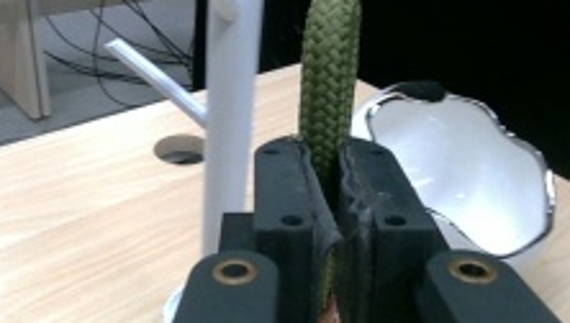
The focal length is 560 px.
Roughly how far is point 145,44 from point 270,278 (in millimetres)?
2188

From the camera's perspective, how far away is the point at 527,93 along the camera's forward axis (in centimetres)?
97.2

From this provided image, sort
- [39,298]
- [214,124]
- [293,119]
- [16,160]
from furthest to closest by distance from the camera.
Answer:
1. [293,119]
2. [16,160]
3. [39,298]
4. [214,124]

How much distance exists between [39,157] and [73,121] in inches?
54.90

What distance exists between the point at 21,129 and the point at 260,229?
1.83 metres

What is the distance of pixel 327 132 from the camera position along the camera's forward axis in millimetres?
116

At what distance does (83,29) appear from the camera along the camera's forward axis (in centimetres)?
211.8

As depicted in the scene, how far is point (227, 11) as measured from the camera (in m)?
0.20

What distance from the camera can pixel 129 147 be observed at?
47.2 centimetres

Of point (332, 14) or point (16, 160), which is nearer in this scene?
point (332, 14)

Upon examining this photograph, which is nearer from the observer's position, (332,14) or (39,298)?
(332,14)

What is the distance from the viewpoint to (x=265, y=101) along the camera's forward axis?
0.57 meters

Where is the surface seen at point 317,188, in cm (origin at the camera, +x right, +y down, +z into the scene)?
(0.5, 0.5, 9.5)

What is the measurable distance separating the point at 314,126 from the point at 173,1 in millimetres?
2258

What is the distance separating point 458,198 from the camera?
15.38 inches

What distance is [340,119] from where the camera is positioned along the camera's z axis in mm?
116

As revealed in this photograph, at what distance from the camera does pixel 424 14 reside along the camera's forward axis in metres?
1.08

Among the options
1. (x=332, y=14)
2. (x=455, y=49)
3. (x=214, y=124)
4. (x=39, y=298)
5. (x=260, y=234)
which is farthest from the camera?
(x=455, y=49)

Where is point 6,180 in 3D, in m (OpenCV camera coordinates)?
(-0.210, 0.014, 0.415)

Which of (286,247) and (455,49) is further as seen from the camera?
(455,49)

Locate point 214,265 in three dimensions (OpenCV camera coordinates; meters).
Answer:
(-0.009, 0.013, 0.072)

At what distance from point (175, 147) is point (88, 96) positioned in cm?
155.1

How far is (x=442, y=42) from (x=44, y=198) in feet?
2.81
